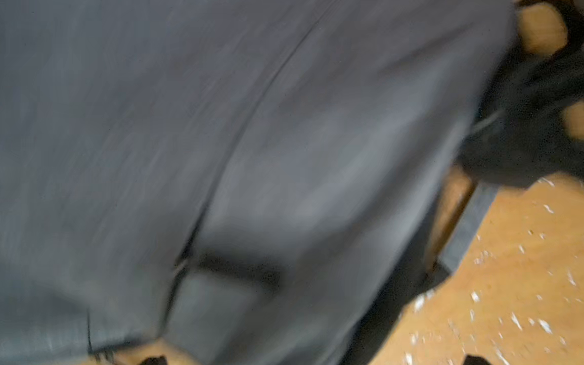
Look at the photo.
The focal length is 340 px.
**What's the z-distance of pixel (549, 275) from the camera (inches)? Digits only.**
10.7

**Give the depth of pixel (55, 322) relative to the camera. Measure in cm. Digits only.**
21.0

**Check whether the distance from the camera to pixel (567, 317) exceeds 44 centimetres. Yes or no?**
no

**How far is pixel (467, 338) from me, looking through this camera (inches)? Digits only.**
10.1

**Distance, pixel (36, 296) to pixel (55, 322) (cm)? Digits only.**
2.0

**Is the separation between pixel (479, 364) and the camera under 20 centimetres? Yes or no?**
yes

